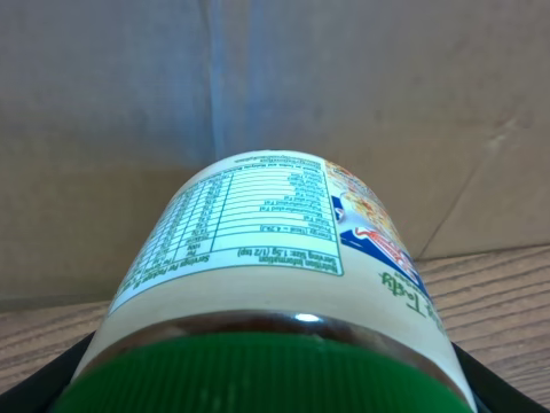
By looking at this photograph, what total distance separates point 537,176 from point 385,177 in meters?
0.102

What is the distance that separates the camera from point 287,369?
46mm

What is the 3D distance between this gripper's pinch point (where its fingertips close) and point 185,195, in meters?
0.042

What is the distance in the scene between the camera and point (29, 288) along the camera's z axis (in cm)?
23.4

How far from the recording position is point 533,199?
9.78 inches

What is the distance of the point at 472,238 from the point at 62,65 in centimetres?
27.6

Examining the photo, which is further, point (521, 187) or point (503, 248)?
point (503, 248)

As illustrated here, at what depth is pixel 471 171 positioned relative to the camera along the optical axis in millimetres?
215

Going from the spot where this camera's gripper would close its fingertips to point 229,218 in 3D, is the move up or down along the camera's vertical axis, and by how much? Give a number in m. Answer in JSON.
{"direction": "up", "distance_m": 0.032}

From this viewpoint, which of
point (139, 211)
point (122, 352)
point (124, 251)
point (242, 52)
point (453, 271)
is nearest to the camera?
point (122, 352)

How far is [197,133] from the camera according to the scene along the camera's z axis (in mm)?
161

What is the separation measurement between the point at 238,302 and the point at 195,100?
113 millimetres

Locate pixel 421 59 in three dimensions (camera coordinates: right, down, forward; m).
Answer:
(0.059, -0.059, 0.151)

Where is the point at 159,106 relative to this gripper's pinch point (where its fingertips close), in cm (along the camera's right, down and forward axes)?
(-4.3, -7.4, 5.3)

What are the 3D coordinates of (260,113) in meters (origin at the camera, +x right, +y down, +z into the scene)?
(-0.006, -0.040, 0.159)

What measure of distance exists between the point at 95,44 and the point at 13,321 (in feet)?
0.675

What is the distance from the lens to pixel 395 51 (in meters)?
0.147

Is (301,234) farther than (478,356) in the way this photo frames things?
No

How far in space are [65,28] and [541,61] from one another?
18.9 cm

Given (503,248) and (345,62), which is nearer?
(345,62)

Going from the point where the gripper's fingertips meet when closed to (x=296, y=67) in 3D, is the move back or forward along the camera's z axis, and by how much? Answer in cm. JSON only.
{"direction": "forward", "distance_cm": 5.0}

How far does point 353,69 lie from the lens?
0.493ft

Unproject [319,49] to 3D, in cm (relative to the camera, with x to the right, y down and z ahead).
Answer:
(1.6, -5.9, 14.1)

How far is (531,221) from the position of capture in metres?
0.273

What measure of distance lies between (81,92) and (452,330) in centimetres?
25.6

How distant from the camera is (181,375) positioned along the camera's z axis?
46mm

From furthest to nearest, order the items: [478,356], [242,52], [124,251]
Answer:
[478,356] → [124,251] → [242,52]
